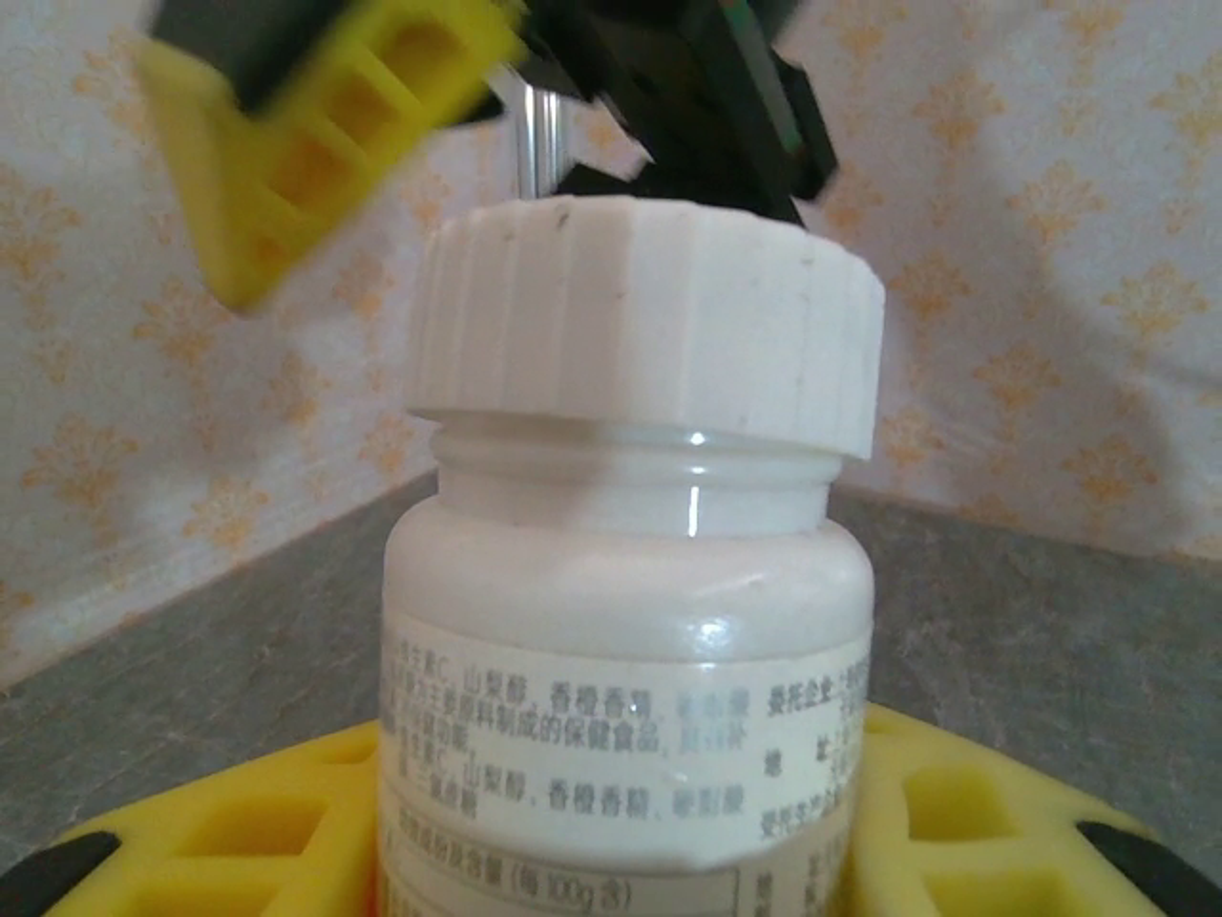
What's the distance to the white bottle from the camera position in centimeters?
5.0 cm
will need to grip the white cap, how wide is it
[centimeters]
1.5 cm
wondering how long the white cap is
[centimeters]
3.7 cm
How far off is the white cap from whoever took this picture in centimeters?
4.9 cm
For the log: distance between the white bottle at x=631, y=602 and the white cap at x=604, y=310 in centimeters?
1.9 cm
